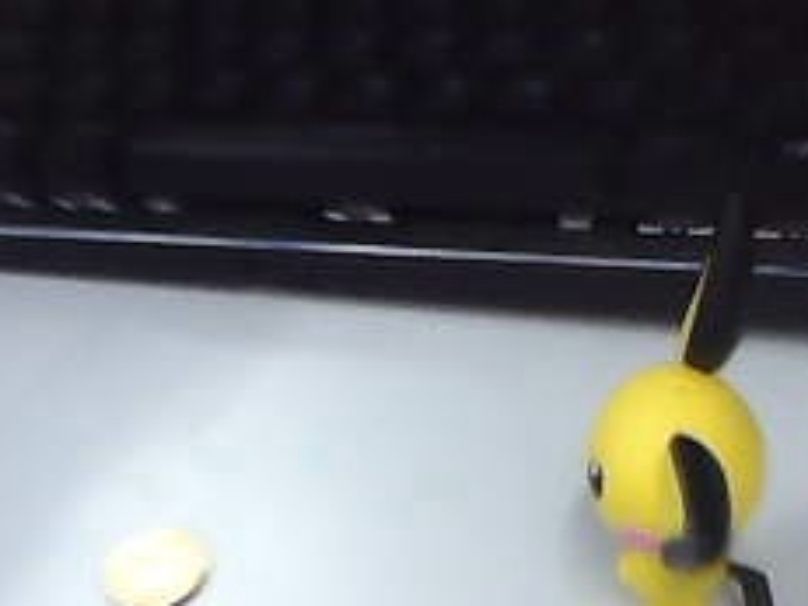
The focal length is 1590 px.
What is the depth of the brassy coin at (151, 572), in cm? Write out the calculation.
Actual size ~ 2.2 cm
Endpoints: (103, 572), (211, 572)
Apparent size = 211 - 103 = 108 px
Depth = focal length * actual size / apparent size = 1590 * 2.2 / 108 = 32.4 cm
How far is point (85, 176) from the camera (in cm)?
37.7
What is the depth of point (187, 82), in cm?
39.0
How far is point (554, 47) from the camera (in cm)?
36.8
